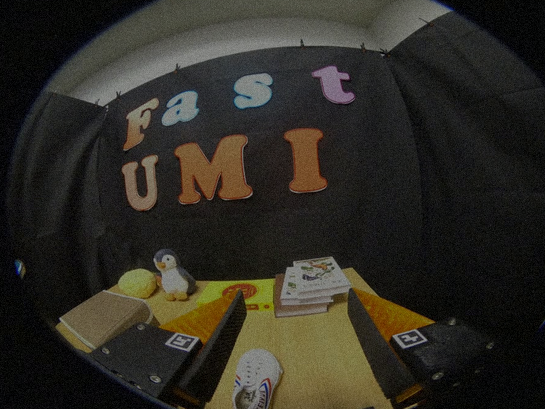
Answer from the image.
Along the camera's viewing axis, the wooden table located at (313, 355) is 30.2 cm out.
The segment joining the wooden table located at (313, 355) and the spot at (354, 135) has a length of 89.6 cm.
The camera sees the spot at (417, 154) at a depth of 69.1 cm.
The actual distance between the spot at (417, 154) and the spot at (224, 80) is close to 100.9 cm.
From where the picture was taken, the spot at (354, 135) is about 76.9 cm away.
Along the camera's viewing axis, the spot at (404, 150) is 70.5 cm out.
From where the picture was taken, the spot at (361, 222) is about 79.2 cm away.
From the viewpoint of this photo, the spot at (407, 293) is 73.1 cm away.
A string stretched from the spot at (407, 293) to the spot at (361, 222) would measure 50.0 cm.
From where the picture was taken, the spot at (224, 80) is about 81.4 cm away.
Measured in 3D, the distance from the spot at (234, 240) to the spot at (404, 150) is 87.2 cm.
